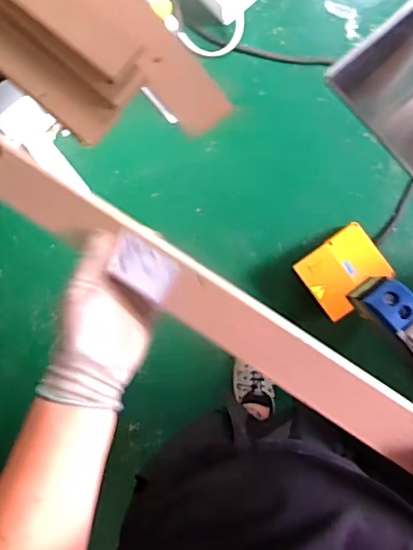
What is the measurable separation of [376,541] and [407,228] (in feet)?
3.782

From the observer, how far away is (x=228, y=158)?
1457 mm

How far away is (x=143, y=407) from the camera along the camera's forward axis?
57.04 inches

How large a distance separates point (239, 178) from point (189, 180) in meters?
0.144

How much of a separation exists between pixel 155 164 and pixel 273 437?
3.287 ft

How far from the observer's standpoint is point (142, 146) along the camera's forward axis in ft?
4.777

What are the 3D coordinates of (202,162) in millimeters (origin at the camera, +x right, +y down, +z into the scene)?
(-11, -327, 1459)

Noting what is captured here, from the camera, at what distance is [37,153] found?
4.655 feet

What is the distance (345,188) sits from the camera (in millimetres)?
1437

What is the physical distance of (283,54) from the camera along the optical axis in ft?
4.908

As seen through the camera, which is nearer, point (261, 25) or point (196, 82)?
point (196, 82)

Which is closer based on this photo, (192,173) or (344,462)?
(344,462)

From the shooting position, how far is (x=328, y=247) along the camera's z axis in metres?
1.362

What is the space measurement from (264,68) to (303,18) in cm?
19.7

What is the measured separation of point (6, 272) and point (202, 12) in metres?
0.940

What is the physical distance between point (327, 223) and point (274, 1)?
0.664m

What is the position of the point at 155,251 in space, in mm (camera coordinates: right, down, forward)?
(-46, -22, 457)

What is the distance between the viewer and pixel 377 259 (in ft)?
4.492

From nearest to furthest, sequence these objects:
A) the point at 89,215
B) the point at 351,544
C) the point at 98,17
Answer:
the point at 351,544 → the point at 89,215 → the point at 98,17

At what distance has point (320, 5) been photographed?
1444mm

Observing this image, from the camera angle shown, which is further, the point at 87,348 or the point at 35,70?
the point at 35,70

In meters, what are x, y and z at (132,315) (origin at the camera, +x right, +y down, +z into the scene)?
(-0.068, 0.037, 0.477)

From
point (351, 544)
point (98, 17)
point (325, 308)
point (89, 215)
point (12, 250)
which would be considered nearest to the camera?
point (351, 544)
